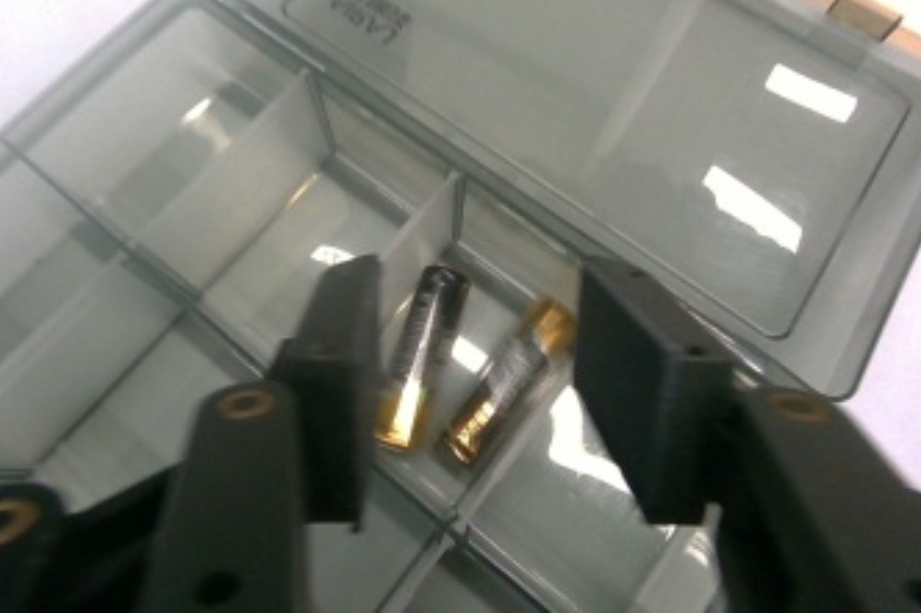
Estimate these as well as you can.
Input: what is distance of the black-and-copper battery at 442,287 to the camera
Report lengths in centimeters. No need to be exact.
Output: 16 cm
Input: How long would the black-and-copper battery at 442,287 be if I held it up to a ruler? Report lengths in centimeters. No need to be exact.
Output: 5 cm
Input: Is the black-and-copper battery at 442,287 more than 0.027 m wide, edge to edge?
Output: No
